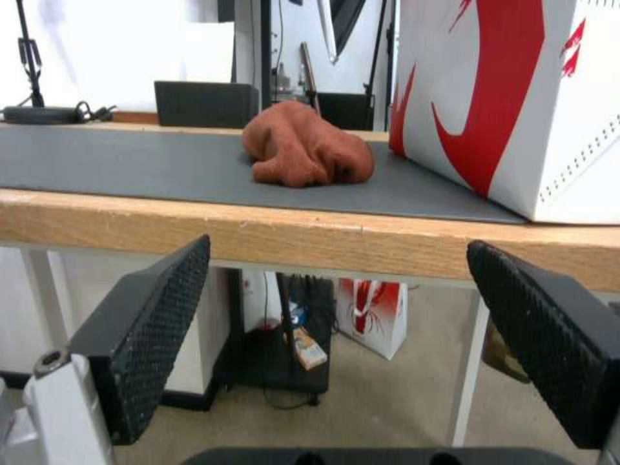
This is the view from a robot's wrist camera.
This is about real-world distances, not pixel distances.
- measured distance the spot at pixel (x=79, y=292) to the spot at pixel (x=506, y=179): 126.5 cm.
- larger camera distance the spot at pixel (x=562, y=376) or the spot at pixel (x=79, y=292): The spot at pixel (x=79, y=292).
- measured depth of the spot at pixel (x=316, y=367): 117.7 cm.
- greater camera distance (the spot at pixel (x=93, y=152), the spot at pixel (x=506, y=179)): The spot at pixel (x=93, y=152).
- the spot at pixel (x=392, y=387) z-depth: 118.1 cm.
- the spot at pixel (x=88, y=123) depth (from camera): 75.2 cm.
